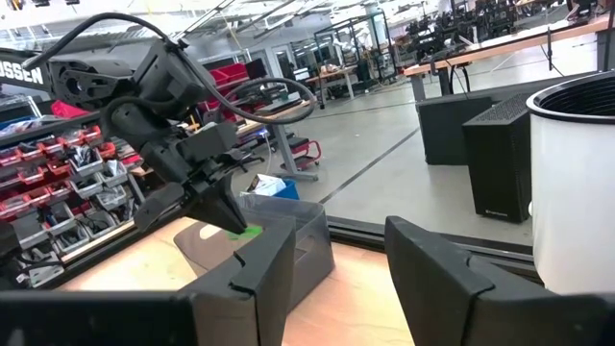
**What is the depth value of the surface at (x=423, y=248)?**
79 millimeters

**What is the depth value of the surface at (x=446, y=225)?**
1803 millimeters

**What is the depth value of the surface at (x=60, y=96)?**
351 millimeters

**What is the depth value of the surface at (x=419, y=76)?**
2481 millimeters

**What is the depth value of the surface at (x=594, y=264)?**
126 millimeters

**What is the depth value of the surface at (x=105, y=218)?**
2139 millimeters

